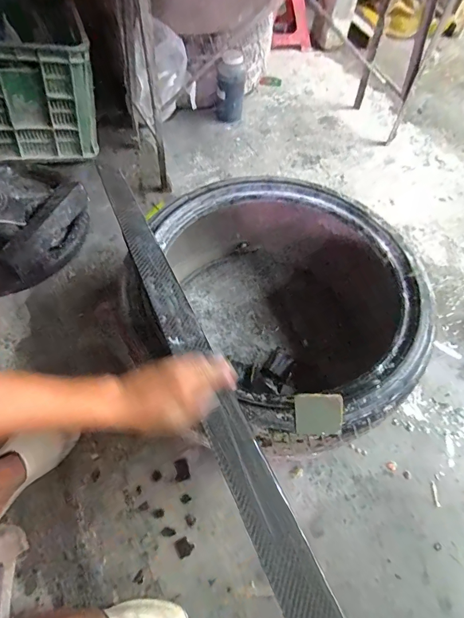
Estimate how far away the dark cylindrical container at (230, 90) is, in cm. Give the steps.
Edge pixels: (232, 49), (229, 123)
True span ≈ 25.0 cm
Span in the image = √((232 - 229)² + (123 - 49)²) = 74 px
Focal length ≈ 360 px
Distance = focal length · true span / span in the image = 360 · 25.0 / 74 = 121.6 cm
